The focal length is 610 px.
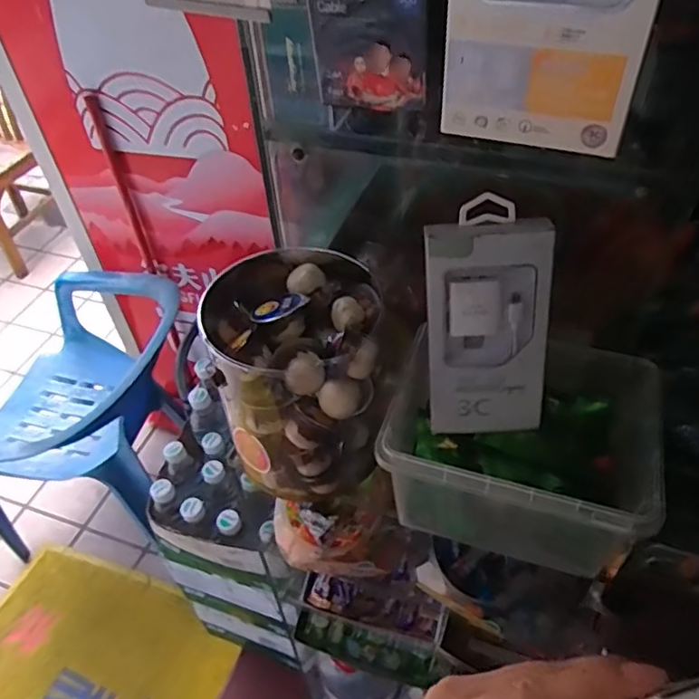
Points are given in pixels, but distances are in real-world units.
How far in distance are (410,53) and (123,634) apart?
155.6cm

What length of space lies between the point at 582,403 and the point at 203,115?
983 mm

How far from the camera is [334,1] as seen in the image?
12.90 inches

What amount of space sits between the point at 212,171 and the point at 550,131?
1085mm

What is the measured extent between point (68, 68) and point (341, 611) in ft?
3.895

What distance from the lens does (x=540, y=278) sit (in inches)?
17.53

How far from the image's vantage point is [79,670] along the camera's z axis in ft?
4.769

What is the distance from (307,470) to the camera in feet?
1.693

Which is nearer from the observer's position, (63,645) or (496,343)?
(496,343)

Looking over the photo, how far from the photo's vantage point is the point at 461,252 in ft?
1.465

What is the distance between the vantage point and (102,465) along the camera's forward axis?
142.3cm

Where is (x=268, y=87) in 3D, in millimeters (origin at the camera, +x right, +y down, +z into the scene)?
(-64, -207, 477)

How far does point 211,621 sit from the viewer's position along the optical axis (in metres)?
1.249

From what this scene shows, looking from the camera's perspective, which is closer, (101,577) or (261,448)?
(261,448)

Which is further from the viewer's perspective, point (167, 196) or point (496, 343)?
point (167, 196)

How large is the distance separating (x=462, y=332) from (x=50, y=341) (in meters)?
2.373

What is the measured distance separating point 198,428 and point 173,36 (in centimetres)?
110.5

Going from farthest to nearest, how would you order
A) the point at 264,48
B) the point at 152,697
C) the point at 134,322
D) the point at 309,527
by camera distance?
the point at 134,322, the point at 152,697, the point at 309,527, the point at 264,48

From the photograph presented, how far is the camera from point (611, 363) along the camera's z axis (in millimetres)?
508

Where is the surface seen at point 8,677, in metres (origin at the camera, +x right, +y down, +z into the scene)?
(-0.837, 0.806, 1.487)

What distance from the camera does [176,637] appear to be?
1511mm

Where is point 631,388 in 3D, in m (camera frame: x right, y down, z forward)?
(0.231, 0.032, 0.496)

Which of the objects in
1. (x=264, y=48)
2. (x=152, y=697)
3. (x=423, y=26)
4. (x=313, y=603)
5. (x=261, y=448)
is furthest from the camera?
(x=152, y=697)
